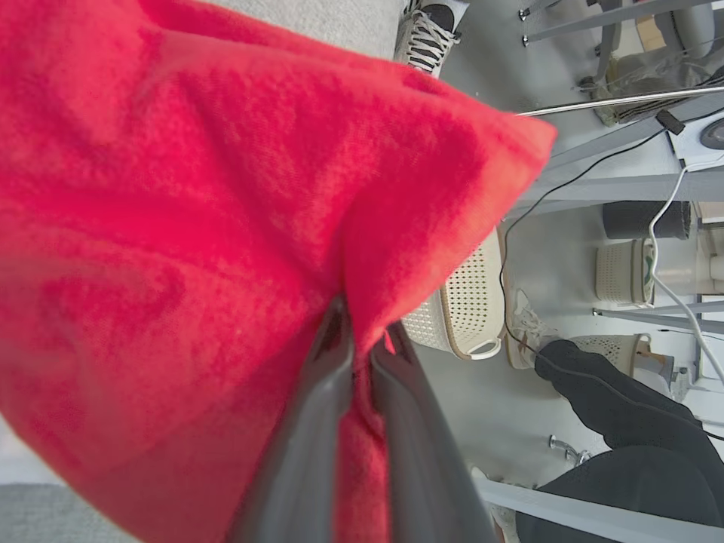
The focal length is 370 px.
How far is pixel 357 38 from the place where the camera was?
24.0 cm

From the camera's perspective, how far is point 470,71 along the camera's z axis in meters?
1.15

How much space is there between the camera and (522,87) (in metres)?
1.35

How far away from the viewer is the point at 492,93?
1222 mm

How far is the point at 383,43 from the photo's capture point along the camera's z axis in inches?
10.42

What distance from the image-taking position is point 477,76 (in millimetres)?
1167

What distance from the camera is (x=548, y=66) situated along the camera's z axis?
1493 millimetres
